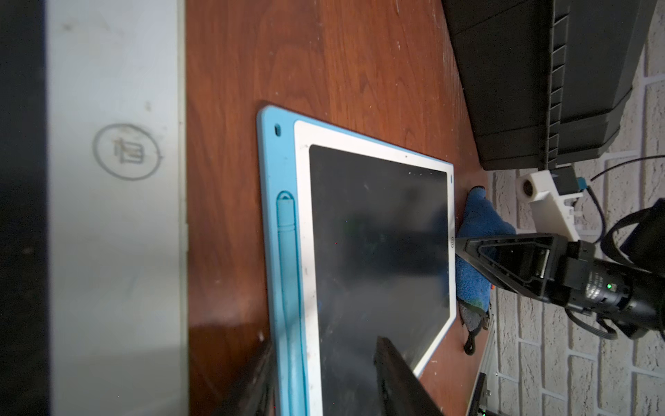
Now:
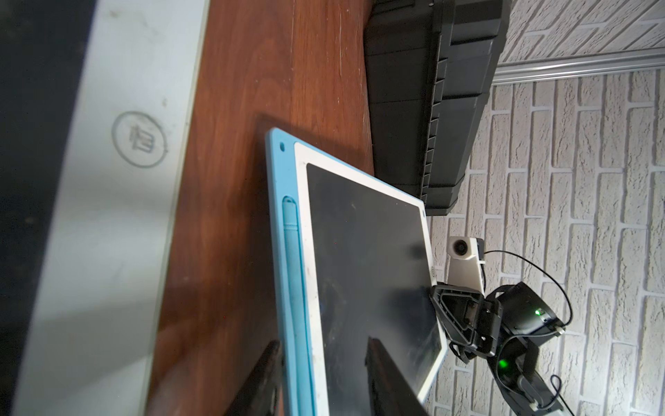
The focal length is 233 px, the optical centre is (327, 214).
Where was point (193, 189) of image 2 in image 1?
[204, 192]
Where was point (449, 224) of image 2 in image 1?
[607, 169]
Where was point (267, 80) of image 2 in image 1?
[284, 47]
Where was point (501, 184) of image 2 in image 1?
out of view
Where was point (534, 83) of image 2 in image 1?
out of view
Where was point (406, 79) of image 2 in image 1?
out of view
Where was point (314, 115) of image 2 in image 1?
[361, 73]
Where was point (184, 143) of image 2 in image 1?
[182, 145]
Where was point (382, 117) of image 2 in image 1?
[472, 48]
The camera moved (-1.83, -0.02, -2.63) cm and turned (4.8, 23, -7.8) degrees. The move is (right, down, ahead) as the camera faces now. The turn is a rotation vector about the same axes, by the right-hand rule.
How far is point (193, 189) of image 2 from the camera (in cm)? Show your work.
Match in image 1: (204, 192)
Lens distortion: small
Corrected for the turn = (204, 192) rotated by (-4.8, -23, 7.8) degrees = (49, 176)
Parallax in x = 49 - 193 = -144 px
Pixels from centre = 49 - 327 = -278 px
Depth = (focal length × move right - pixels from centre × move ahead) / parallax = (233 × (-1.83) - (-278) × (-2.63)) / (-144) = (-426.39 - 731.14) / (-144) = -1157.53 / (-144) = 8.0 cm
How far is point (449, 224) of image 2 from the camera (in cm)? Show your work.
Match in image 1: (607, 169)
Lens distortion: small
Corrected for the turn = (607, 169) rotated by (-4.8, -23, 7.8) degrees = (447, 221)
Parallax in y = 221 - 224 = -3 px, too small to triangulate
Estimated depth ≈ 67.5 cm
